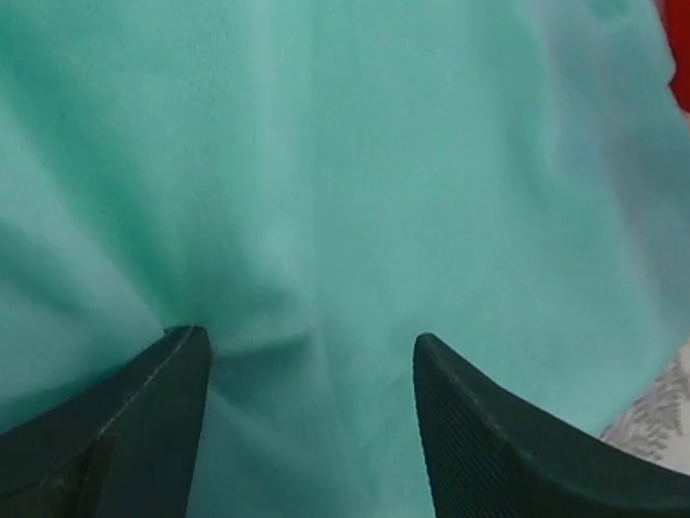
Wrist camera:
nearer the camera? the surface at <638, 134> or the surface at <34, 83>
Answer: the surface at <34, 83>
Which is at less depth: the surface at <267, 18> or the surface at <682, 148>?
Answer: the surface at <267, 18>
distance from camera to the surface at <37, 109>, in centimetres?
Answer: 11.8cm
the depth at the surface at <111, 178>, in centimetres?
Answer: 12.7cm
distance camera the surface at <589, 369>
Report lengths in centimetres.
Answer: 23.0cm
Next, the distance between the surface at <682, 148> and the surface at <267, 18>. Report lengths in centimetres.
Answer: 18.5cm
